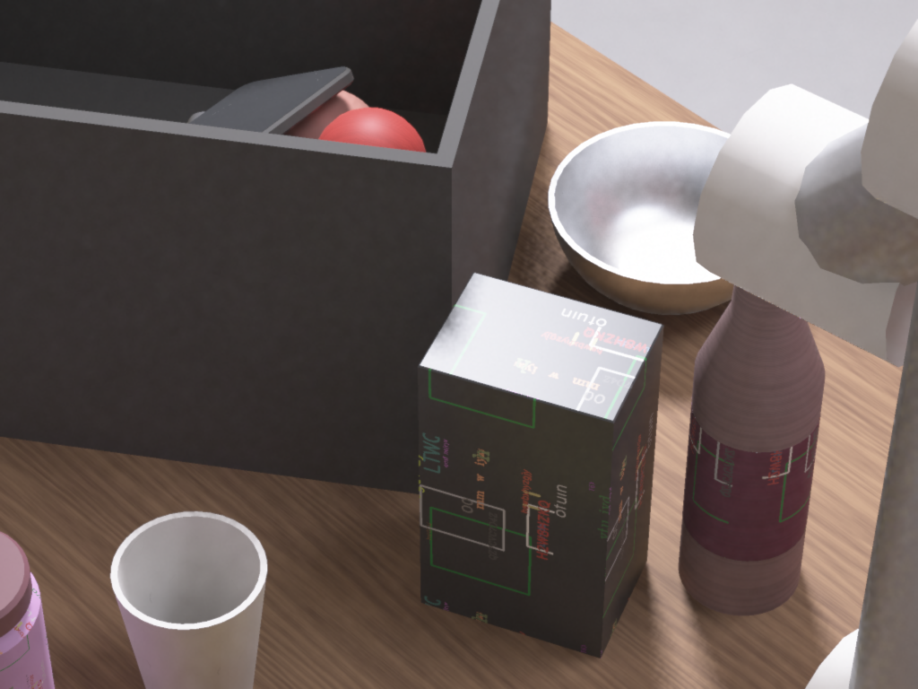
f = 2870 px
<question>Tell me if the cup at pixel (x=188, y=589) is nearer to the camera than 8 feet.</question>
<answer>Yes.</answer>
<question>From this vantage point, how far off is the bottle at pixel (x=750, y=457) in feet? Reply in plain English.</question>
<answer>The camera is separated from the bottle at pixel (x=750, y=457) by 4.3 feet.</answer>
<question>Give the 3D distance separating the bottle at pixel (x=750, y=457) and pixel (x=320, y=529). Give it in feet. Reply in plain English.</question>
<answer>As the crow flies, the bottle at pixel (x=750, y=457) to pixel (x=320, y=529) is 0.8 feet.</answer>
<question>What distance separates the box at pixel (x=537, y=462) from the camera in feet? Reply in plain English.</question>
<answer>The distance between the camera and the box at pixel (x=537, y=462) comes out to 4.3 feet.</answer>
<question>I want the one farther from the camera, pixel (x=438, y=345) or the bowl at pixel (x=639, y=215). Reply in plain English.</question>
<answer>In this photo, of pixel (x=438, y=345) and the bowl at pixel (x=639, y=215), the more distant one is the bowl at pixel (x=639, y=215).</answer>
<question>Distance of the box at pixel (x=537, y=462) relative to the cup at pixel (x=188, y=589) in feet? Reply in plain English.</question>
<answer>The actual distance between the cup at pixel (x=188, y=589) and the box at pixel (x=537, y=462) is close to 0.6 feet.</answer>
<question>What is the distance between the camera and pixel (x=186, y=281) in feet? Reply in plain English.</question>
<answer>The distance between the lens and pixel (x=186, y=281) is 4.5 feet.</answer>
<question>Looking at this photo, what's the depth of pixel (x=320, y=529) in feet? Reply in plain English.</question>
<answer>The camera is separated from pixel (x=320, y=529) by 4.7 feet.</answer>
